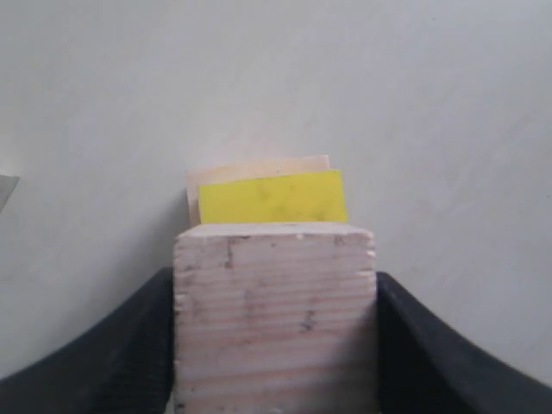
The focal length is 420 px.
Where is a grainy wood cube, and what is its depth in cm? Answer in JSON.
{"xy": [274, 297], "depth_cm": 10.0}
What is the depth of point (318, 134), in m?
0.32
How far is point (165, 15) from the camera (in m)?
0.31
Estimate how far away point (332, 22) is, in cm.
32.0
